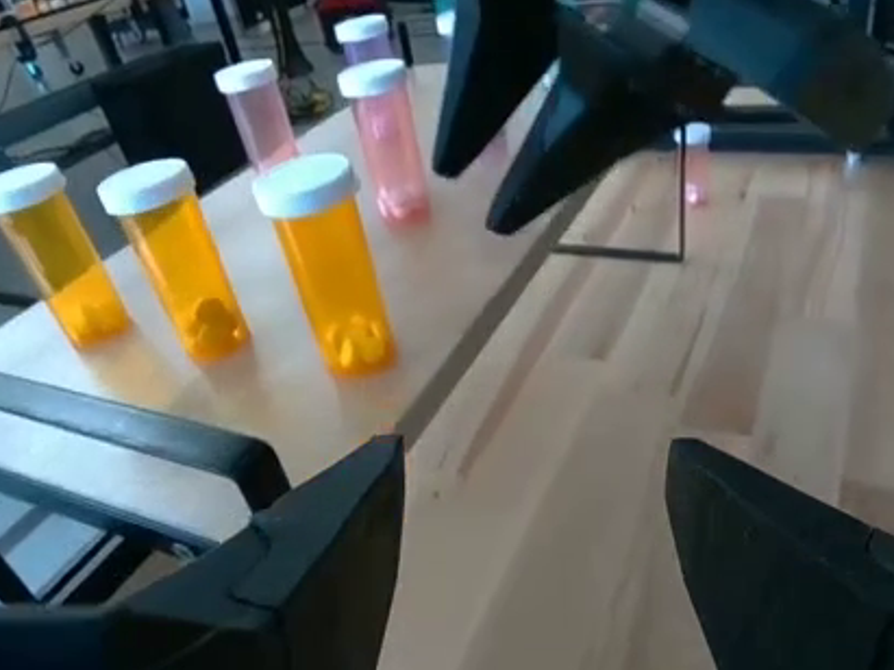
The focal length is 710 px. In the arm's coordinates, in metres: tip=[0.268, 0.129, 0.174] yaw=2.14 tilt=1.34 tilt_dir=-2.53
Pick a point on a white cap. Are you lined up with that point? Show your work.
White cap: pixel (29, 183)
Going straight down, the gripper lands: below the picture
Offset right in the picture: about -0.157 m
Offset up in the picture: about 0.140 m
Picture right, in the arm's axes = (cos(yaw), sin(yaw)) = (cos(2.14), sin(2.14)) = (-0.539, 0.842)
Picture up, in the arm's axes = (-sin(yaw), cos(yaw)) = (-0.842, -0.539)
Move = offset right * picture right + offset up * picture up = -0.157 * (-0.539, 0.842) + 0.140 * (-0.842, -0.539) = (-0.033, -0.208) m
Goal = tip + move = (0.268, 0.129) + (-0.033, -0.208) = (0.235, -0.079) m
Distance to move = sqrt((-0.033)^2 + (-0.208)^2) = 0.211 m
Lined up (within 0.02 m)? 0.211 >= 0.02, so no
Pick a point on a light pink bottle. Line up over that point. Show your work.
Light pink bottle: pixel (246, 81)
Going straight down, the gripper lands: below the picture
Offset right in the picture: about -0.112 m
Offset up in the picture: about 0.238 m
Picture right, in the arm's axes = (cos(yaw), sin(yaw)) = (cos(2.14), sin(2.14)) = (-0.539, 0.842)
Picture up, in the arm's axes = (-sin(yaw), cos(yaw)) = (-0.842, -0.539)
Move = offset right * picture right + offset up * picture up = -0.112 * (-0.539, 0.842) + 0.238 * (-0.842, -0.539) = (-0.140, -0.223) m
Goal = tip + move = (0.268, 0.129) + (-0.140, -0.223) = (0.128, -0.094) m
Distance to move = sqrt((-0.140)^2 + (-0.223)^2) = 0.263 m
Lined up before the move (within 0.02 m)? 0.263 >= 0.02, so no
